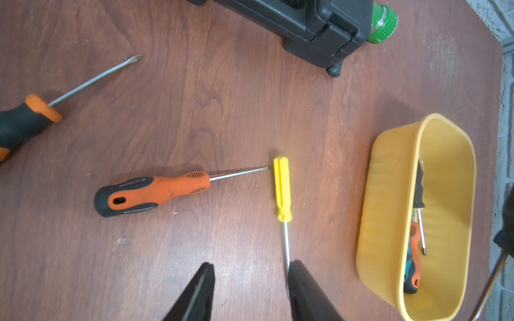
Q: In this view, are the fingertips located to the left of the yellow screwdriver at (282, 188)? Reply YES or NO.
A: YES
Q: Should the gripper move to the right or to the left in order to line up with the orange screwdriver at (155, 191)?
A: left
